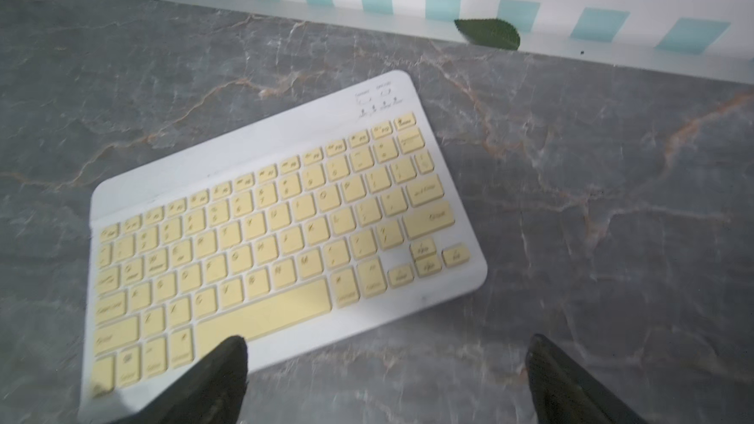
sideways move to the leaf ... 3.2 inches right
Own-frame vertical fingertip shift toward the leaf ... up
